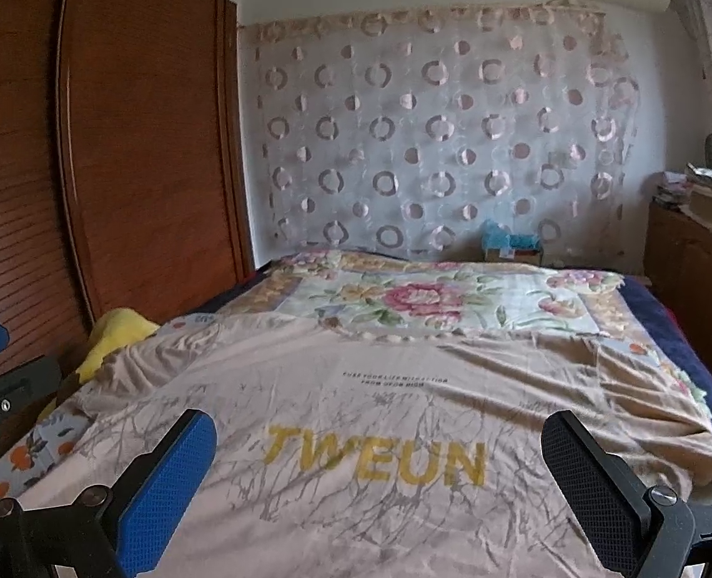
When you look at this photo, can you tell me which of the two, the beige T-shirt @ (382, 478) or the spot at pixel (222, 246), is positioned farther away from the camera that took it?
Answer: The spot at pixel (222, 246)
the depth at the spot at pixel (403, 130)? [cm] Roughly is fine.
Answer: Approx. 190 centimeters
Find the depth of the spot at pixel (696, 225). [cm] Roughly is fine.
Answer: Approx. 123 centimeters
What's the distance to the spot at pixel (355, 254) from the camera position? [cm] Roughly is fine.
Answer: Approx. 149 centimeters
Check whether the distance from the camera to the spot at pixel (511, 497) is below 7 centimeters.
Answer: No
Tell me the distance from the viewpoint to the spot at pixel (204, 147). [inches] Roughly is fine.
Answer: Approx. 43 inches
